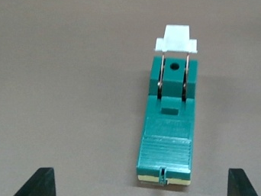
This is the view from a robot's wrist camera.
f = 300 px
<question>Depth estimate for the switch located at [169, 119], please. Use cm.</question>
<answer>Estimated at 25.1 cm.</answer>
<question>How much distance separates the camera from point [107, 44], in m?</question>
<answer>That's 0.349 m.</answer>
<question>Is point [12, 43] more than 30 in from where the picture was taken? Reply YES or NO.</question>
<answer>NO</answer>
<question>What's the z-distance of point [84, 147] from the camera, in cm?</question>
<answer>Point [84, 147] sits about 27.9 cm away.</answer>
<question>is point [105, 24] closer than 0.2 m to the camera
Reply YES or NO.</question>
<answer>NO</answer>
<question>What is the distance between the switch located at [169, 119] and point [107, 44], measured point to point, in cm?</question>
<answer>That's roughly 14.1 cm.</answer>
